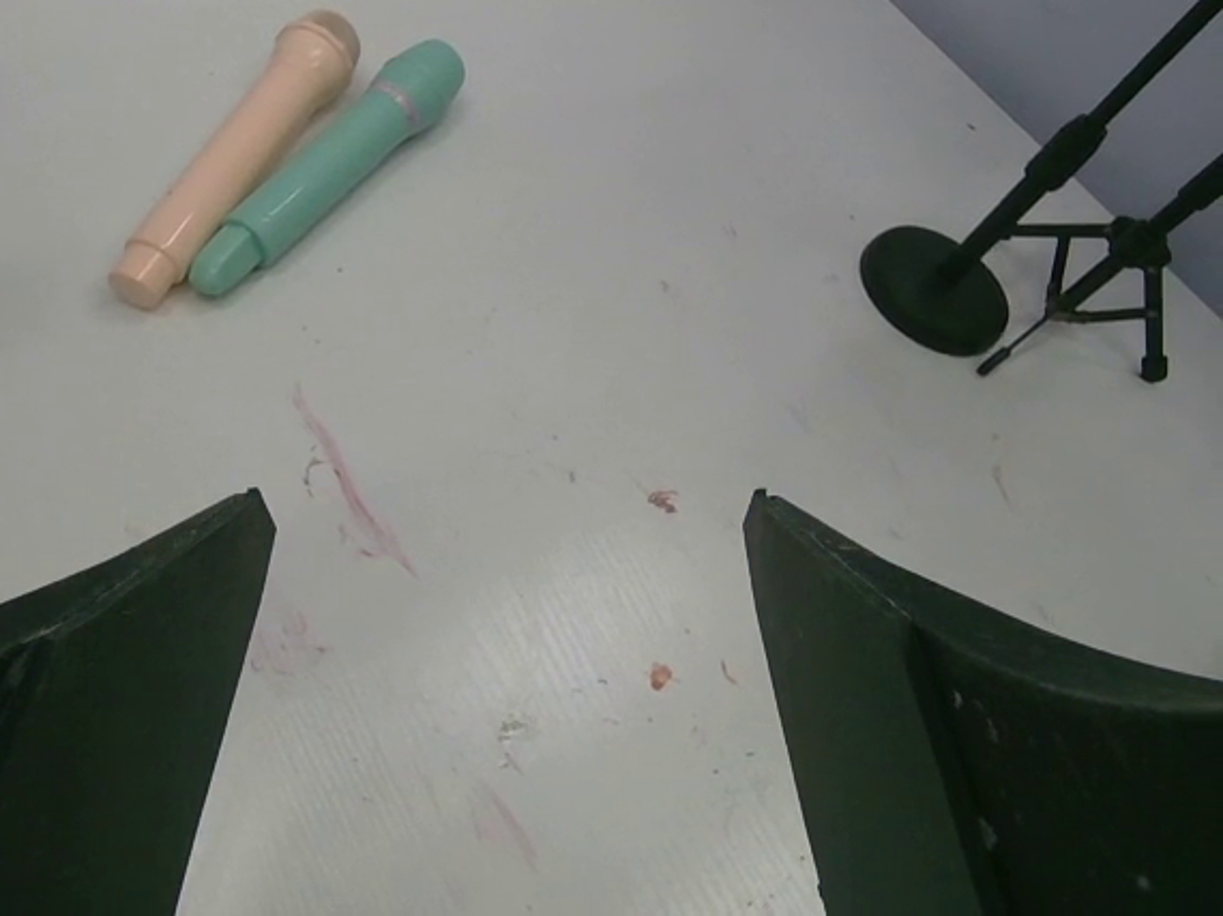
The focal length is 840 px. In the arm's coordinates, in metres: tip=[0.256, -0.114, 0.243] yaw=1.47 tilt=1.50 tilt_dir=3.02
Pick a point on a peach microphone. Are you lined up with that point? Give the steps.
Peach microphone: at (314, 58)
Going straight down, the gripper lands at: (376, 788)
Error right in the picture ≈ -0.084 m
Error up in the picture ≈ 0.385 m
Picture right, in the arm's axes = (cos(yaw), sin(yaw)) = (cos(1.47), sin(1.47)) = (0.101, 0.995)
Picture up, in the arm's axes = (-sin(yaw), cos(yaw)) = (-0.995, 0.101)
Move = error right × picture right + error up × picture up = -0.084 × (0.101, 0.995) + 0.385 × (-0.995, 0.101) = (-0.392, -0.045) m
New position = tip + move = (0.256, -0.114) + (-0.392, -0.045) = (-0.136, -0.159) m
Length of the move = √((-0.392)² + (-0.045)²) = 0.395 m
Lined up (within 0.02 m)? 0.395 ≥ 0.02, so no
